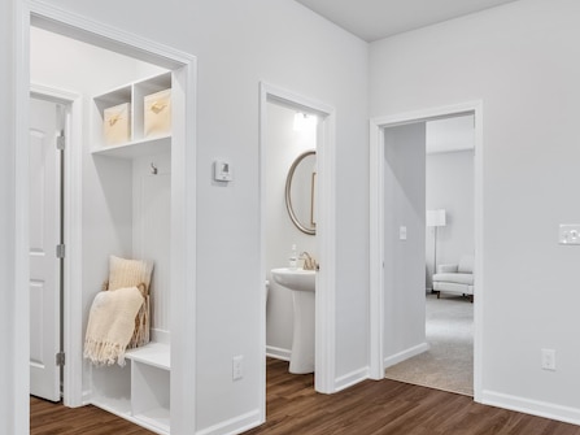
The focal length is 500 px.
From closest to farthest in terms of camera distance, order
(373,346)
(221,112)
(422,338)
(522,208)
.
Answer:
(221,112), (522,208), (373,346), (422,338)

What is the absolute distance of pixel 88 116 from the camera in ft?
11.0

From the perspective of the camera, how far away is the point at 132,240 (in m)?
3.57

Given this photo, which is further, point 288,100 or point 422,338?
point 422,338

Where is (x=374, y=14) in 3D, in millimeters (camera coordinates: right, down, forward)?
(592, -1431, 3632)

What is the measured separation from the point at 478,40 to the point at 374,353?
2.44 m

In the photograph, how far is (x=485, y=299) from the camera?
137 inches

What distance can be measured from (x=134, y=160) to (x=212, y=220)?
1.19 m

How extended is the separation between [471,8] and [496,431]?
2.75 metres

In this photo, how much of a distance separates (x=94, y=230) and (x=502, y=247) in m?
2.77

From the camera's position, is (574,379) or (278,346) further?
(278,346)

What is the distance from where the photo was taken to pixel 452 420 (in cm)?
313

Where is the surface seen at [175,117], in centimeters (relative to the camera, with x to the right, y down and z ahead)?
(-61, -53, 264)

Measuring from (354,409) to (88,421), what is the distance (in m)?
1.70

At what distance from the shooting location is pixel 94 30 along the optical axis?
7.18 feet

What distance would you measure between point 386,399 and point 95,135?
2724 millimetres

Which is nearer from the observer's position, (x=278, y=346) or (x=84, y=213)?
(x=84, y=213)

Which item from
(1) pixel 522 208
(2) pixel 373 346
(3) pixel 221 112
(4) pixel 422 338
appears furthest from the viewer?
(4) pixel 422 338

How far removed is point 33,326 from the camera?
3.30m

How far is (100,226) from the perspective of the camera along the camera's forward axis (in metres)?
3.36

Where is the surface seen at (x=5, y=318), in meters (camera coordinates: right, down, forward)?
(-1.09, 0.39, 1.84)

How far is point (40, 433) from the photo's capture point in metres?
2.74

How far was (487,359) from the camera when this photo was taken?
3465 mm
